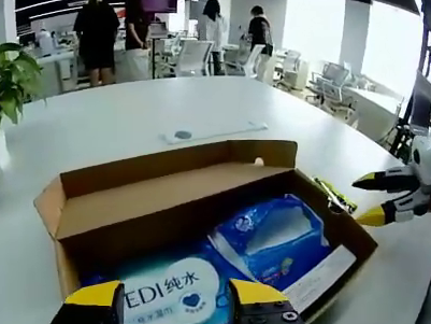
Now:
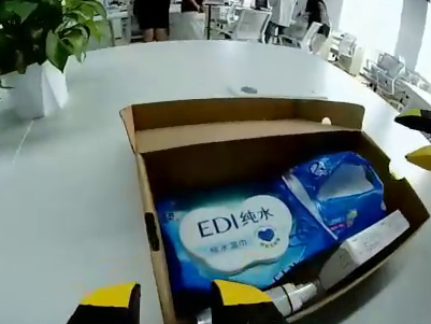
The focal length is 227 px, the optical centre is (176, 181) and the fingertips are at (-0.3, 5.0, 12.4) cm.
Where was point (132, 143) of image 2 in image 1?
[51, 229]
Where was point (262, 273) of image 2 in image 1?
out of view
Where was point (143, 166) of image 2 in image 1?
[61, 252]
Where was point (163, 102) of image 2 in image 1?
[89, 168]
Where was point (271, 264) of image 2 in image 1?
out of view
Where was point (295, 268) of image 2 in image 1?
out of view
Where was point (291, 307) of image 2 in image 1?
out of view
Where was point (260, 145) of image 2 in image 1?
[182, 209]
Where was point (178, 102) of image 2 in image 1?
[104, 166]
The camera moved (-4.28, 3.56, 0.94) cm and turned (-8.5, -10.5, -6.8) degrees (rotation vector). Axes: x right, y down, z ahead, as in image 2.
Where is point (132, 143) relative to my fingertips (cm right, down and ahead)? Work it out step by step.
Match in image 1: (51, 229)
Lens distortion: too large to triangulate
Depth by eye ≈ 18.8 cm
Right of the camera = (x - centre x) · depth / focal length = (132 - 176) · 18.8 / 227 = -3.6 cm
Down from the camera = (y - centre y) · depth / focal length = (143 - 181) · 18.8 / 227 = -3.1 cm
From the fingertips = (right, down, depth) - fingertips = (-3.6, -3.1, 18.8) - (-0.3, 5.0, 12.4) = (-3.3, -8.1, 6.4) cm
If I closed now, would that point be between the fingertips? no
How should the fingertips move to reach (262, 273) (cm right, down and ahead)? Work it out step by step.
Match in image 1: out of view, so can't triangulate
Depth by eye ≈ 17.0 cm
Right of the camera ≈ 7.3 cm
Down from the camera ≈ 7.7 cm
From the fingertips = (right, down, depth) - fingertips = (7.3, 7.7, 17.0) - (-0.3, 5.0, 12.4) = (7.6, 2.7, 4.6) cm
If I closed now, would that point be between the fingertips? no
